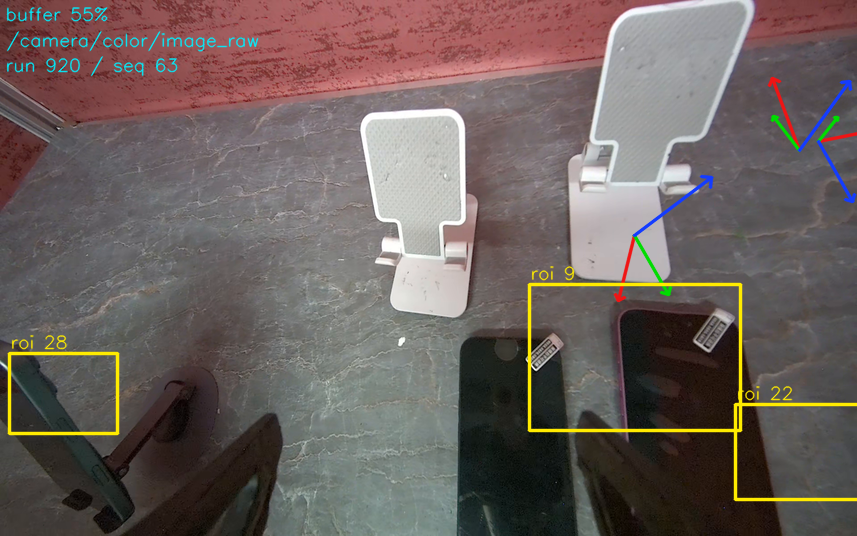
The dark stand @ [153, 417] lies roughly 27.6cm from the fingertips.
